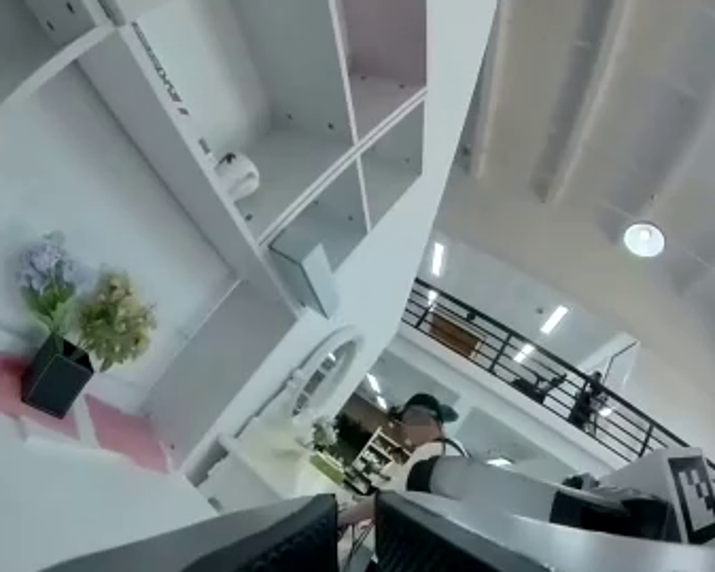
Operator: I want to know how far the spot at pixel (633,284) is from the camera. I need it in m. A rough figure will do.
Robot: 4.68m or so.
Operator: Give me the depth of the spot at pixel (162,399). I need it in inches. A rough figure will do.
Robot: Approximately 30in.
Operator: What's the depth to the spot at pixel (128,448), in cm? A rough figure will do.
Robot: I'd estimate 55cm.
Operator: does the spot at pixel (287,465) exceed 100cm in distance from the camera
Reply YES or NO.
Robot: YES
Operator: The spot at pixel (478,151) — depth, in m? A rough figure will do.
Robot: 5.51m or so.
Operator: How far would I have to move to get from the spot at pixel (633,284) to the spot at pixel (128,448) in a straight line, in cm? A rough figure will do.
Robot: Roughly 674cm in a straight line.
